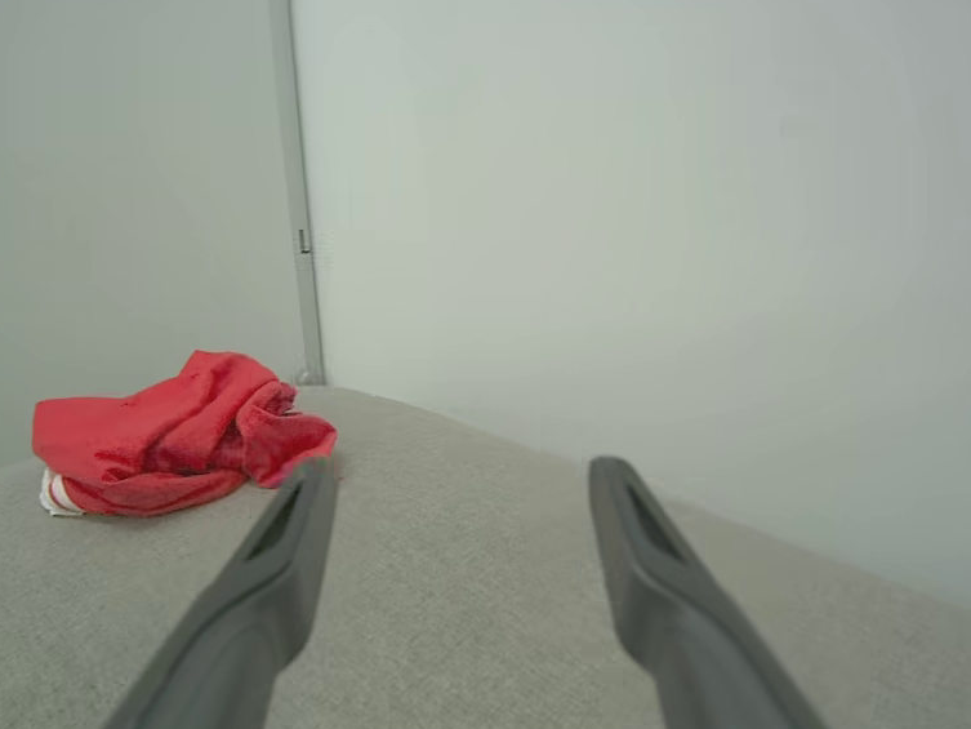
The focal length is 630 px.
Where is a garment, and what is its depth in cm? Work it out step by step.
Location: (174, 435)
Opposite edges: (46, 465), (293, 406)
Span in pixels = √((293 - 46)² + (465 - 406)²) = 254 px
Actual span ≈ 16.4 cm
Depth = focal length × actual span / span in pixels = 630 × 16.4 / 254 = 40.7 cm
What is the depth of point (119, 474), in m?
0.379
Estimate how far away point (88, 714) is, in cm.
26.5
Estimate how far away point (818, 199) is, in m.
0.492
